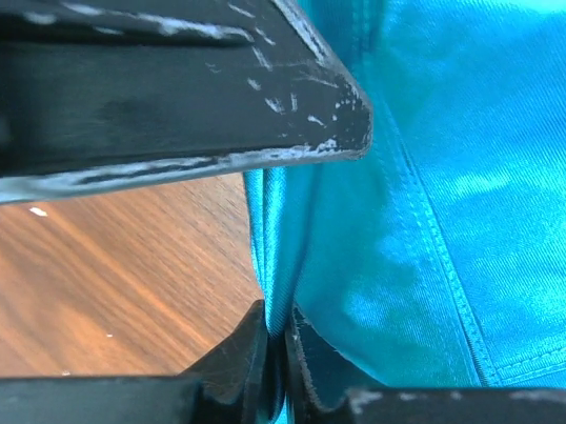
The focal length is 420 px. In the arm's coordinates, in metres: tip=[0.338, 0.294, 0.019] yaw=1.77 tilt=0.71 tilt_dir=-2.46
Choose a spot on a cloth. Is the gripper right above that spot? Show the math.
Cloth: pixel (444, 257)
Where the gripper would land: (287, 299)
Gap right in the image ≈ 0.054 m
Gap up in the image ≈ 0.022 m
Image right, in the arm's axes = (cos(yaw), sin(yaw)) = (cos(1.77), sin(1.77)) = (-0.198, 0.980)
Image up, in the arm's axes = (-sin(yaw), cos(yaw)) = (-0.980, -0.198)
Move = gap right · image right + gap up · image up = 0.054 · (-0.198, 0.980) + 0.022 · (-0.980, -0.198) = (-0.032, 0.049) m
Target = tip + move = (0.338, 0.294) + (-0.032, 0.049) = (0.306, 0.343) m
Length of the move = √((-0.032)² + 0.049²) = 0.059 m
Lined up (within 0.02 m)? 0.059 ≥ 0.02, so no
